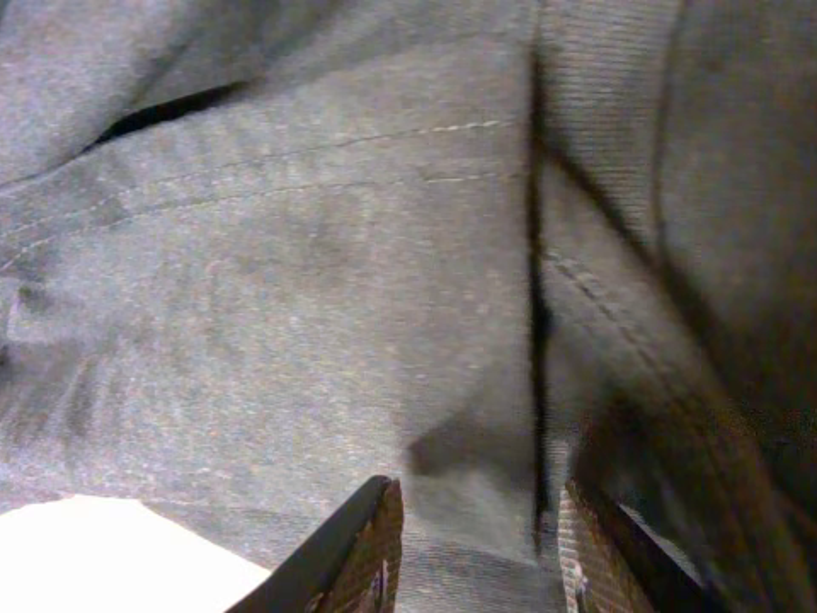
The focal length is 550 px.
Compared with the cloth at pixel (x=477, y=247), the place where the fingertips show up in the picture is lower.
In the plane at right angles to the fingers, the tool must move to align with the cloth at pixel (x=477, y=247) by 0 centimetres left and 4 centimetres up.
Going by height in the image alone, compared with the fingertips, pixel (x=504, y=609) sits lower.
